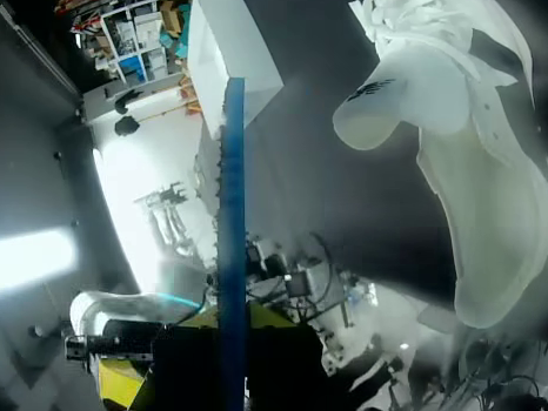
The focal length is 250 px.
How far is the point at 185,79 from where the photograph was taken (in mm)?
4319

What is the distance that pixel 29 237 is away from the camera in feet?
3.849

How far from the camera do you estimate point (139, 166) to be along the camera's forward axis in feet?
13.404

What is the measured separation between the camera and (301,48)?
0.337 m

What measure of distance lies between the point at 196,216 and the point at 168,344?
4.433 meters

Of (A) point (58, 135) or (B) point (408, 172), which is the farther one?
(A) point (58, 135)

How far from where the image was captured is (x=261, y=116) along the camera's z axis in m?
0.587

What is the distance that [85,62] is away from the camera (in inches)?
128.62

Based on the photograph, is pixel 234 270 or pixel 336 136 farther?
pixel 336 136

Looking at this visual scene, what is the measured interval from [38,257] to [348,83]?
7.130ft

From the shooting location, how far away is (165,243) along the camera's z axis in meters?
1.576

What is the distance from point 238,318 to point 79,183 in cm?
498.7

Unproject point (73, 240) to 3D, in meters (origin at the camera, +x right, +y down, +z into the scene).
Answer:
(-3.201, 0.554, 3.021)

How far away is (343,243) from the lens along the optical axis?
459 mm

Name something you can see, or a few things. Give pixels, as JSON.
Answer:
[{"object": "insole", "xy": [232, 186]}]

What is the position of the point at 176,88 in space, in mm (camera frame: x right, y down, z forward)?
(-1891, -2395, 4354)

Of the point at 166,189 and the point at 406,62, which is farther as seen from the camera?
the point at 166,189

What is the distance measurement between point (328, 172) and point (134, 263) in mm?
4394
